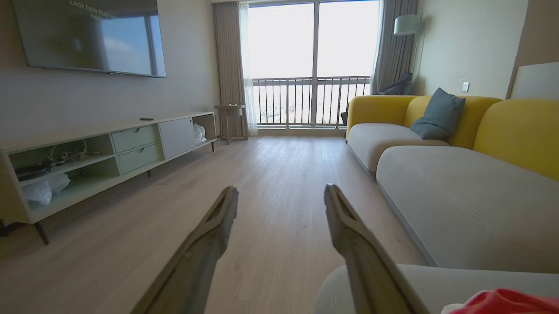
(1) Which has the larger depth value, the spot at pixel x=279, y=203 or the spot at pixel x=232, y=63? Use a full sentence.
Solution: Comparing the spot at pixel x=232, y=63 and the spot at pixel x=279, y=203, the more distant object is the spot at pixel x=232, y=63.
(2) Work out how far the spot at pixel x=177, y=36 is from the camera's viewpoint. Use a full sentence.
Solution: From the lens, the spot at pixel x=177, y=36 is about 2.42 metres away.
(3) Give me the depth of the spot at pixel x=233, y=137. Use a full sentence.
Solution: The depth of the spot at pixel x=233, y=137 is 3.46 metres.
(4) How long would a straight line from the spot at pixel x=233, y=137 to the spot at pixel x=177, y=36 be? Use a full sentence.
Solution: The straight-line distance between the spot at pixel x=233, y=137 and the spot at pixel x=177, y=36 is 1.54 metres.
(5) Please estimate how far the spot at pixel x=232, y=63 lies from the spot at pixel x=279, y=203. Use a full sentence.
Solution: A string stretched from the spot at pixel x=232, y=63 to the spot at pixel x=279, y=203 would measure 2.66 metres.
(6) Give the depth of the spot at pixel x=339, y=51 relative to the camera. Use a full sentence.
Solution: The z-distance from the camera to the spot at pixel x=339, y=51 is 3.20 metres.
